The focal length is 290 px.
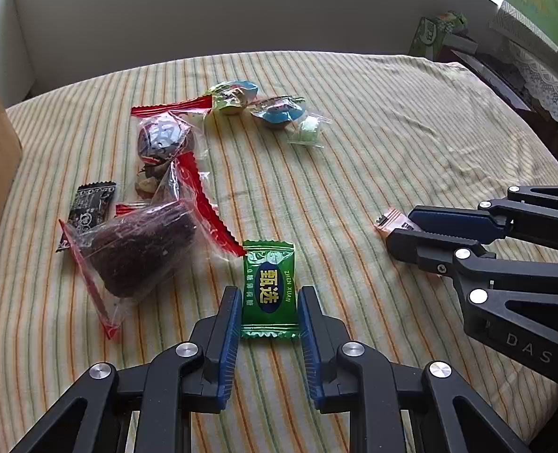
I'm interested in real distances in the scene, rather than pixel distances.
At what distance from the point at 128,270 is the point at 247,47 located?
708 mm

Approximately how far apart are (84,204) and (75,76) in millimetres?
646

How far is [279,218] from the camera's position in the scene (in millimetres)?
158

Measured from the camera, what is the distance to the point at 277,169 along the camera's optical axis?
7.01 inches

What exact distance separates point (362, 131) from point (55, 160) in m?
0.236

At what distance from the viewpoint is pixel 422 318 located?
132 mm

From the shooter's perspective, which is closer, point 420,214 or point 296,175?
point 420,214

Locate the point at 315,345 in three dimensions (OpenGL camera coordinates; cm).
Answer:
(1.1, -3.7, -8.4)

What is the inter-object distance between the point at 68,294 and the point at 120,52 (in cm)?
65.5

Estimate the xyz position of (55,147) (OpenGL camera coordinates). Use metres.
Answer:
(-0.171, 0.060, -0.167)

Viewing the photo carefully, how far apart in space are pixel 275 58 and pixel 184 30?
445 mm

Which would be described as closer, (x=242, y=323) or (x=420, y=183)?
(x=242, y=323)

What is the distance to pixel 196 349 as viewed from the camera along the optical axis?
78mm

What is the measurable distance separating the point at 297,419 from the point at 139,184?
0.448 feet

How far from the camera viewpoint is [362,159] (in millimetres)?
194

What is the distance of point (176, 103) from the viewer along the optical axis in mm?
168

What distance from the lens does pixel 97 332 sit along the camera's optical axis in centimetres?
10.7

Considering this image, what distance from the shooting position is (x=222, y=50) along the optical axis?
0.616 m

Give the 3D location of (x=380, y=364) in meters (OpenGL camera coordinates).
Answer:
(0.029, -0.039, -0.072)

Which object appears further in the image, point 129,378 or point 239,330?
point 239,330

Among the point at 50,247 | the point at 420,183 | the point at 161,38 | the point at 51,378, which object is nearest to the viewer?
the point at 51,378

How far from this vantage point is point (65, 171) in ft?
0.513

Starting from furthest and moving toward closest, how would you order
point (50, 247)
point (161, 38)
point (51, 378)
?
1. point (161, 38)
2. point (50, 247)
3. point (51, 378)
